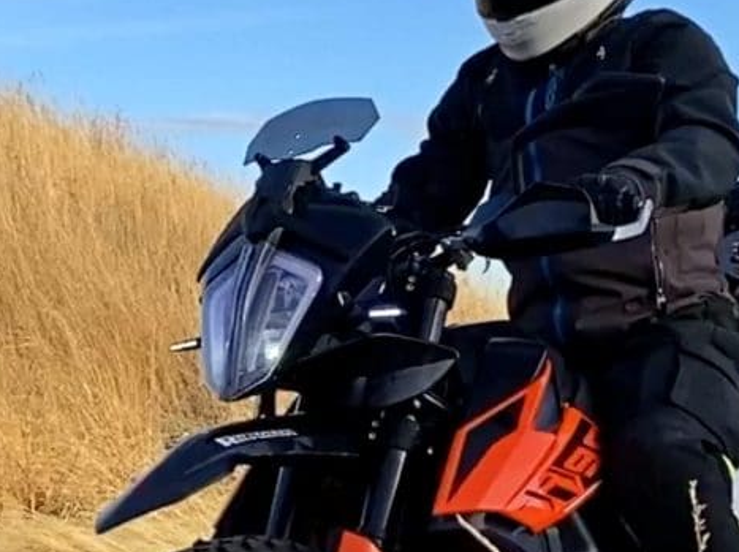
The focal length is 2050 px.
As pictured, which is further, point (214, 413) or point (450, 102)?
point (214, 413)

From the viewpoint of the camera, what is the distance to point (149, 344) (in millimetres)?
12612

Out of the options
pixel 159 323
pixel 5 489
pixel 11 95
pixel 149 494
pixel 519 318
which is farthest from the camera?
pixel 11 95

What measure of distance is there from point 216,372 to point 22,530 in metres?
6.58

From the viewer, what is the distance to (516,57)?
4198 millimetres

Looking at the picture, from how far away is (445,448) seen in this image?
145 inches

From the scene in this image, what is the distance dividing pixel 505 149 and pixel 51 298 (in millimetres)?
8606

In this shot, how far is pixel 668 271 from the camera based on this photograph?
13.0 ft

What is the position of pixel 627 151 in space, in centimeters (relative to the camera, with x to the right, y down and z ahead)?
(51, -25, 406)

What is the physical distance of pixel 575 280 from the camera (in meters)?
3.98

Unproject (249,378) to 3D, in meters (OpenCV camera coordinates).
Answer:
(-0.20, 0.17, 3.42)

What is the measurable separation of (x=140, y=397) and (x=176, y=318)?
41.1 inches

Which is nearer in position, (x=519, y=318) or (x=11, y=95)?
(x=519, y=318)

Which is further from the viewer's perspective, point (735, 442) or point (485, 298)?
point (485, 298)

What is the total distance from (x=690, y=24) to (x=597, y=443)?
89cm

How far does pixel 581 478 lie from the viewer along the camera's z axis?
149 inches

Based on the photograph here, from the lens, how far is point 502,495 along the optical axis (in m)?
3.60

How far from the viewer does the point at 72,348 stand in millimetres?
12051

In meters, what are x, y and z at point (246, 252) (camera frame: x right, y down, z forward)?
(-0.21, -0.04, 3.57)

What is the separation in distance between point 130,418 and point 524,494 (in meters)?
8.27

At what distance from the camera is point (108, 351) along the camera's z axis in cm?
1231

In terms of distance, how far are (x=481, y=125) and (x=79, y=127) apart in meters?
11.4

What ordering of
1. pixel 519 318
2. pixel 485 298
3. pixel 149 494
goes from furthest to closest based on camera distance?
1. pixel 485 298
2. pixel 519 318
3. pixel 149 494
